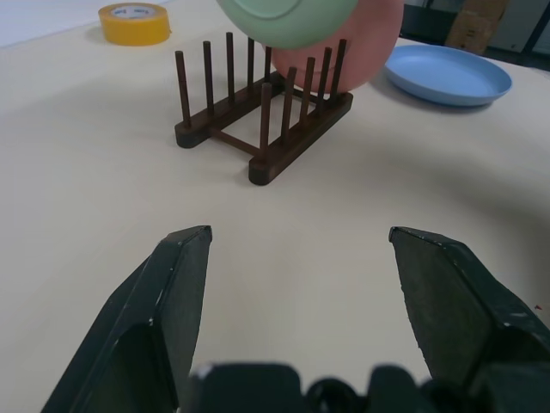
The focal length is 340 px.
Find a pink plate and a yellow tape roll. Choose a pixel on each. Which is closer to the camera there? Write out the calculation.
Pink plate: pixel (371, 29), depth ≈ 32.9 cm
Yellow tape roll: pixel (129, 23), depth ≈ 51.4 cm
Compare the depths: 32.9 < 51.4
Closer to the camera: pink plate
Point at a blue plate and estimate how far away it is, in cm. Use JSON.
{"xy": [436, 73], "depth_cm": 52.0}
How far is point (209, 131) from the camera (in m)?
0.353
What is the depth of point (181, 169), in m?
0.320
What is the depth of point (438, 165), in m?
0.353
